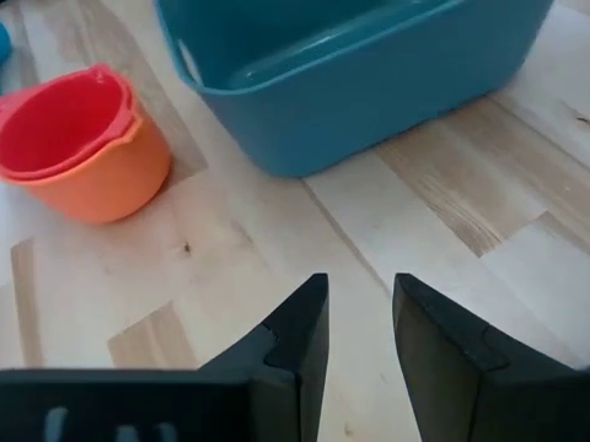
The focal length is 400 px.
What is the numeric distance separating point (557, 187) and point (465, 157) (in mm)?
48

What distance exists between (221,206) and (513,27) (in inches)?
7.04

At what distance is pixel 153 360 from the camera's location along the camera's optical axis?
0.196m

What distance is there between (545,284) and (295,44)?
0.227 metres

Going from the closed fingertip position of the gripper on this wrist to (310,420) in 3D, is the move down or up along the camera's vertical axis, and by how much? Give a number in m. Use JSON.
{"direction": "down", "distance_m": 0.018}

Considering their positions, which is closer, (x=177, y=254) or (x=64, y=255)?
(x=177, y=254)

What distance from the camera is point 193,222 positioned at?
0.774ft

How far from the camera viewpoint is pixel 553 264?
0.566 feet

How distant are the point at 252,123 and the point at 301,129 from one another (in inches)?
0.95

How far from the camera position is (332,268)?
0.199m

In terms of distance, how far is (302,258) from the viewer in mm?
206

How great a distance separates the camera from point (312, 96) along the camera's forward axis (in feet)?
0.567

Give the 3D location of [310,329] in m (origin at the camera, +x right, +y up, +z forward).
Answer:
(0.003, -0.020, 0.072)

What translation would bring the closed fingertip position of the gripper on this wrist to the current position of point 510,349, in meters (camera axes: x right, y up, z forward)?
(0.016, -0.002, -0.046)

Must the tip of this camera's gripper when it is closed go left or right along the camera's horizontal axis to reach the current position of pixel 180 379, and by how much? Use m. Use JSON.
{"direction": "left", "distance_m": 0.029}

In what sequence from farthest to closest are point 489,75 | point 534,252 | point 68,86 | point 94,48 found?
point 94,48 → point 68,86 → point 489,75 → point 534,252

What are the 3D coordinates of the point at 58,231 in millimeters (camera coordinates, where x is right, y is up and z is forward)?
(-147, -7, 260)

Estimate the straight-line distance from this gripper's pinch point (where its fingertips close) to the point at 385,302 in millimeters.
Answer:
81

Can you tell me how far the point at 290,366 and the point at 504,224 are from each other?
0.166 metres

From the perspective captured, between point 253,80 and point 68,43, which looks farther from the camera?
point 68,43

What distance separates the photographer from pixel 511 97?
229 millimetres

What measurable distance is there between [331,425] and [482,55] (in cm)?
18.8

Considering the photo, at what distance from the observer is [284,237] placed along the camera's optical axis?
0.215m

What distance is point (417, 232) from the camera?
0.198 metres

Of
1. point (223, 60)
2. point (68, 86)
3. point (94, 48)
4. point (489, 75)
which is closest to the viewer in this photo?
point (489, 75)

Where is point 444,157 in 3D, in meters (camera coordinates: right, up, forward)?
(0.084, 0.035, 0.218)

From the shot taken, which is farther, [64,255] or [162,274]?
[64,255]
